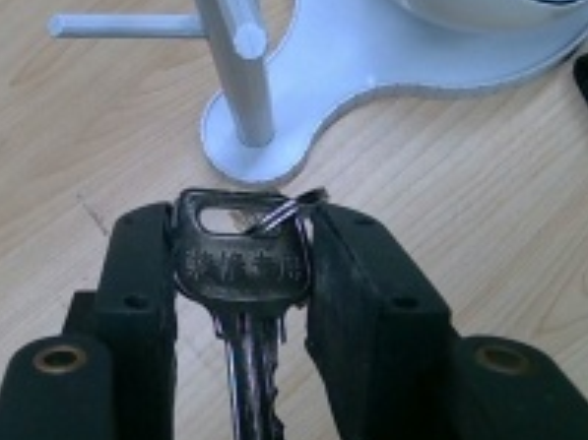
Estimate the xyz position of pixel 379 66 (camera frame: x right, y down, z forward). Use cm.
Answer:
(4.2, -7.9, 34.1)

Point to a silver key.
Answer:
(249,355)

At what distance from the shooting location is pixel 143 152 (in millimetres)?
347

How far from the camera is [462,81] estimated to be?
1.115 feet

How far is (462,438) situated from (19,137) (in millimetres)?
334

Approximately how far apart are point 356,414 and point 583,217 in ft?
0.949

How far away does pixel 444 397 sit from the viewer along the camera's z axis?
7.9 cm

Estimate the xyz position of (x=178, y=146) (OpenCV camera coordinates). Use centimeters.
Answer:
(-6.4, -4.1, 34.7)

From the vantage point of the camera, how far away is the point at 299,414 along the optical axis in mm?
325

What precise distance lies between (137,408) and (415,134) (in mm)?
290

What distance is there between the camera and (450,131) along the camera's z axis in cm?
34.9

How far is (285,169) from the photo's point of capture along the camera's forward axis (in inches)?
13.04

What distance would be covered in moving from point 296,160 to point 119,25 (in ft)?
0.504

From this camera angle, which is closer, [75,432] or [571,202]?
[75,432]

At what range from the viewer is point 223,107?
13.26 inches

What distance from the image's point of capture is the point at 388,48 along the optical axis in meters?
0.342

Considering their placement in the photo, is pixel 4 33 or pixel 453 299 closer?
pixel 453 299

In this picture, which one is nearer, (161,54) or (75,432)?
(75,432)
